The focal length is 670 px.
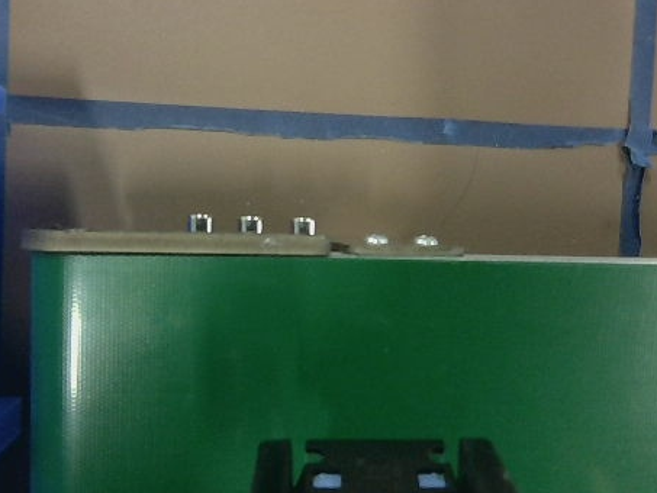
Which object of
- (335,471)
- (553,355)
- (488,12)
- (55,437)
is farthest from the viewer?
(488,12)

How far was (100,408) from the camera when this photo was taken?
0.174 meters

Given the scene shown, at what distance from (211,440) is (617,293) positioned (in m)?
0.123

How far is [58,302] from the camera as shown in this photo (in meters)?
0.172

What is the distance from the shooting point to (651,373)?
0.203m

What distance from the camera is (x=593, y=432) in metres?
0.200

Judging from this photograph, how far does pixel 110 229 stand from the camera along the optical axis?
0.802 ft

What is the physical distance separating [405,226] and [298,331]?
98 millimetres

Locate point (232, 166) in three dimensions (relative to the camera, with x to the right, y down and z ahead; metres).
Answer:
(-0.036, -0.030, 0.250)

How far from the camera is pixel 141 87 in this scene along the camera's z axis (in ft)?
0.800

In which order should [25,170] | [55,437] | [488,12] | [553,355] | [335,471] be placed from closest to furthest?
[335,471]
[55,437]
[553,355]
[25,170]
[488,12]

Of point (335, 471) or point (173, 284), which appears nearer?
point (335, 471)

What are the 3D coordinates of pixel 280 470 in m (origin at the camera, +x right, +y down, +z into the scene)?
(-0.010, 0.047, 0.142)

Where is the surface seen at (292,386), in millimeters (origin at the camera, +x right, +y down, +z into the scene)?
(-10, 38, 181)

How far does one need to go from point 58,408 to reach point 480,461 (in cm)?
10.6

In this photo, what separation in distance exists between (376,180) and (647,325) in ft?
0.355

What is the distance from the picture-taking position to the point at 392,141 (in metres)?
0.260

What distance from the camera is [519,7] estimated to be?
26.8 centimetres

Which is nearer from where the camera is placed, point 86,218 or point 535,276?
point 535,276

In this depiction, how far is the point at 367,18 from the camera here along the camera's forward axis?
25.6 cm

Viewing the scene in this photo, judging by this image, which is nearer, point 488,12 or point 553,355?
point 553,355

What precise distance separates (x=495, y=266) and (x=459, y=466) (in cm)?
6.0

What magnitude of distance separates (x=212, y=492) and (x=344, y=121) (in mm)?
141
